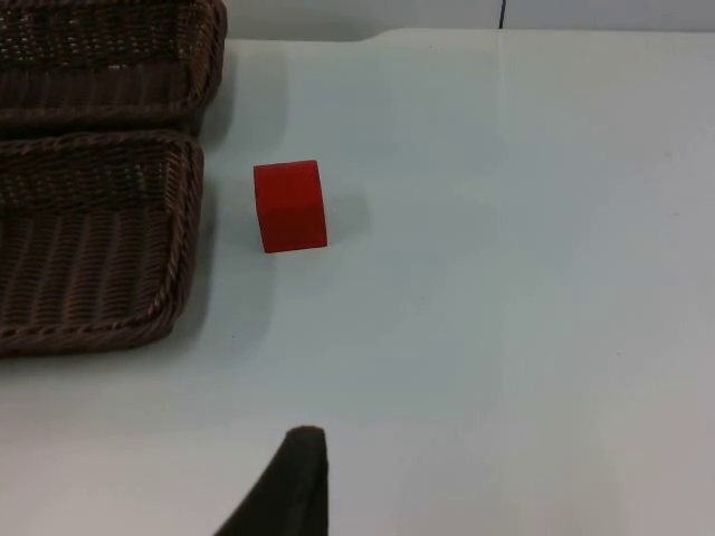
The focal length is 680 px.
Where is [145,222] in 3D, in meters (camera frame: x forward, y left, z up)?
(0.532, 0.163, 0.050)

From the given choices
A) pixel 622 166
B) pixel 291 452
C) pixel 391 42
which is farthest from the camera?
pixel 391 42

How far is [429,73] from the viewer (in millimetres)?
675

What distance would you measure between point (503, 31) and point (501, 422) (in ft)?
1.51

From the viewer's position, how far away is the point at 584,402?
43.4cm

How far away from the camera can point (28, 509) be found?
40.2 cm

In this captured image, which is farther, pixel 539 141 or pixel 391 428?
pixel 539 141

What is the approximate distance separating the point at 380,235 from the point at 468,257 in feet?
0.23

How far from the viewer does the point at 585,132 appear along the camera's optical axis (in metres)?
0.61

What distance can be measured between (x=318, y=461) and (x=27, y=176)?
1.665 ft

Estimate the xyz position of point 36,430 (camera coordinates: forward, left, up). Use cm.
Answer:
(43.6, 20.3, -9.1)

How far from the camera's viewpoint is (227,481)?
0.41 metres

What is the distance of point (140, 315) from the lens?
41.7 cm

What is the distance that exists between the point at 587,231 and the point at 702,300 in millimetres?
95

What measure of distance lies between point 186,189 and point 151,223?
64 mm

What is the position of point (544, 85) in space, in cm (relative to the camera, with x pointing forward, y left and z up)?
(65.4, -18.0, 19.3)

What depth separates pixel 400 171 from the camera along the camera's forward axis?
583mm

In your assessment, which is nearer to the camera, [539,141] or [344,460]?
[344,460]

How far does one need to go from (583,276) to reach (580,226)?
53 millimetres

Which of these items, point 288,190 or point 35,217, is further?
point 35,217

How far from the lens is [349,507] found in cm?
39.6

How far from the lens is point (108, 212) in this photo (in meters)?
0.54

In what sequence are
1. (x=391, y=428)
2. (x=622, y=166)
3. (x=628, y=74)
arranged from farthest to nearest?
(x=628, y=74)
(x=622, y=166)
(x=391, y=428)
